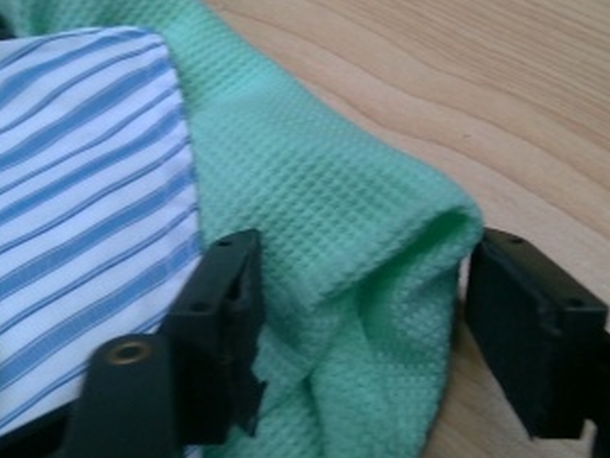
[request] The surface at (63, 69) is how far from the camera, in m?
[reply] 0.116
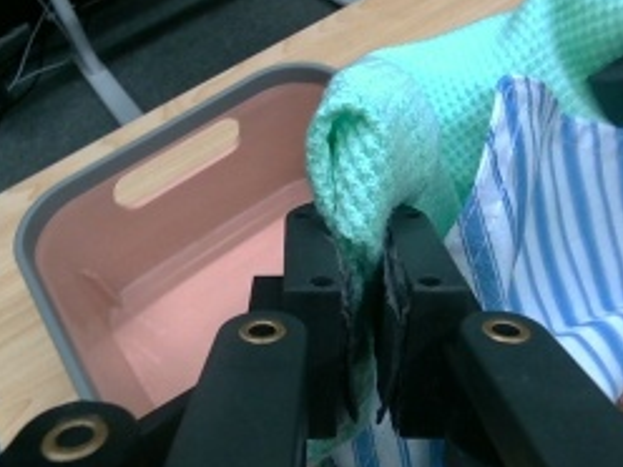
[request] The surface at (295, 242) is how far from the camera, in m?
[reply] 0.099
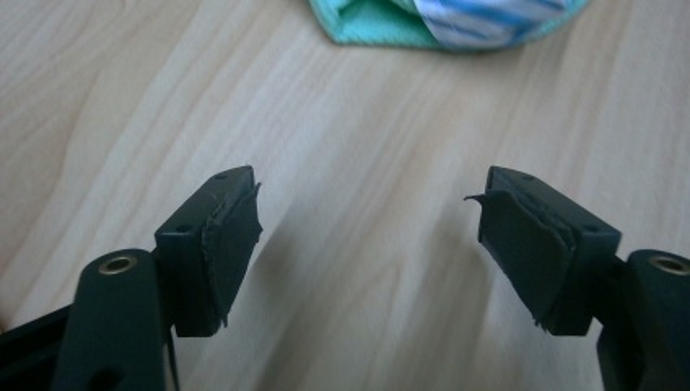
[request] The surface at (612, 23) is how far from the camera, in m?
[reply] 0.143
